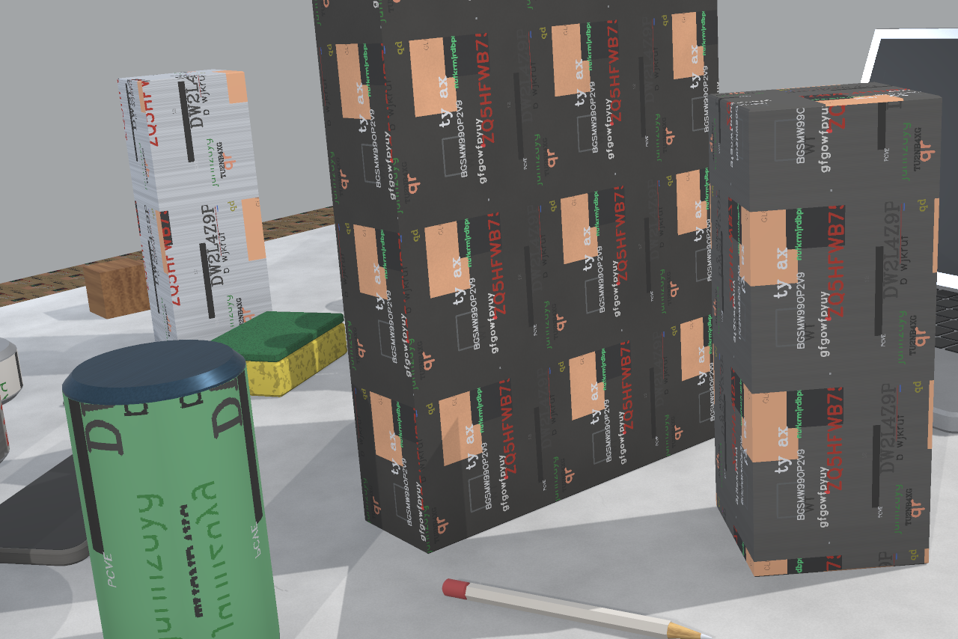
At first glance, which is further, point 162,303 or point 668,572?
point 162,303

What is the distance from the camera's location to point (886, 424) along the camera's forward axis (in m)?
0.495

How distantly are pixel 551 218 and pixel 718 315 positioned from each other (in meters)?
0.089

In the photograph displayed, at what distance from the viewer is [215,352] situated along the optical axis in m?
0.455

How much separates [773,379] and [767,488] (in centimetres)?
4.7

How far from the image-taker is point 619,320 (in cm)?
60.6

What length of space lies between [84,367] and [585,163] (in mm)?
249

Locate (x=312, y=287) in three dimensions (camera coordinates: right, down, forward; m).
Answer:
(-0.148, -0.028, 1.085)

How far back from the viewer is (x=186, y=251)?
85.4 centimetres

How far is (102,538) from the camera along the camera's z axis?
1.439ft

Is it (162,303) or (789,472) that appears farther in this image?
(162,303)

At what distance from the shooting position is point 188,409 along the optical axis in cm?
42.4

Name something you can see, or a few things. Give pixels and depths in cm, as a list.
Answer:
- box [825,322]: 48.3 cm

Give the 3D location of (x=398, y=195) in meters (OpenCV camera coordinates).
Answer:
(-0.034, -0.052, 0.512)

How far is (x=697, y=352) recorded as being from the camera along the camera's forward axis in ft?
2.123

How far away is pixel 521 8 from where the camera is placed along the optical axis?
536 millimetres

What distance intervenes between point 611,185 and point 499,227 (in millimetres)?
71

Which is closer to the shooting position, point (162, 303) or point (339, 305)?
point (162, 303)
